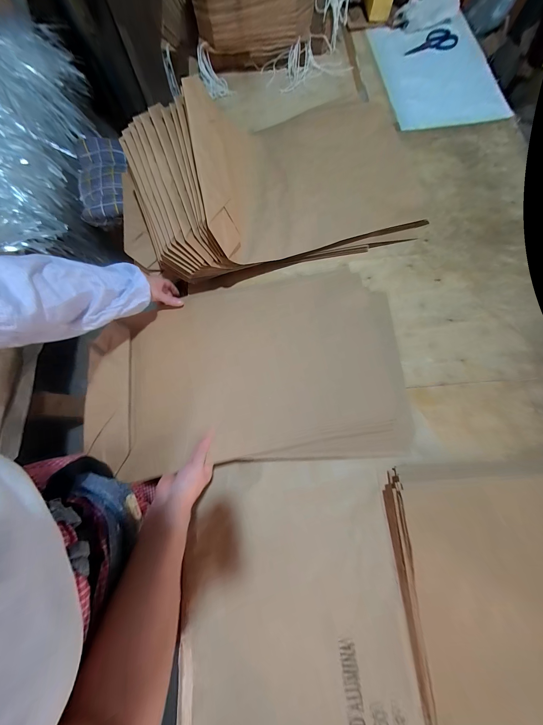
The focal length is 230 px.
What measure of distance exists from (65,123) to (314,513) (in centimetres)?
194.1

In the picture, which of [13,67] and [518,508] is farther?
[13,67]

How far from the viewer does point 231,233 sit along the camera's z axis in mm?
512

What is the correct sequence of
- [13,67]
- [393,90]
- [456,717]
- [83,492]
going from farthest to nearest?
[13,67] → [393,90] → [456,717] → [83,492]

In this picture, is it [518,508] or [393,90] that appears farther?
[393,90]

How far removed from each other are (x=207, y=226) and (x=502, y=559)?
2.844 feet

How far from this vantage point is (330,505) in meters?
0.493

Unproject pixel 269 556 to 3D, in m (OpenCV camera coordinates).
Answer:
(-0.003, 0.394, 0.473)

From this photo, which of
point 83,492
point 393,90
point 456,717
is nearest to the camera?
point 83,492

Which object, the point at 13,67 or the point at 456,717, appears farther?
the point at 13,67

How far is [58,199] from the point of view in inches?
40.16

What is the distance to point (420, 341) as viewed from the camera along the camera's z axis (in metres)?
0.553

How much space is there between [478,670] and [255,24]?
1595mm

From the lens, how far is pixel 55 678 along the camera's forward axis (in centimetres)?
14.4

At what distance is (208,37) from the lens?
0.703 m

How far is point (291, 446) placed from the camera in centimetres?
46.1

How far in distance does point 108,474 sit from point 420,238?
87.3cm

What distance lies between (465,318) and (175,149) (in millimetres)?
771

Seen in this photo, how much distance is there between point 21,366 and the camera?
0.802 meters

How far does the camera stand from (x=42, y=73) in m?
1.083

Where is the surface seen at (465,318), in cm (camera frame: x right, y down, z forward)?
(47.6, -10.8, 56.8)

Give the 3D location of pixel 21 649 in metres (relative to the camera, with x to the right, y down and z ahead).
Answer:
(-0.146, 0.168, 0.136)

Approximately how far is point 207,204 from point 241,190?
0.123m
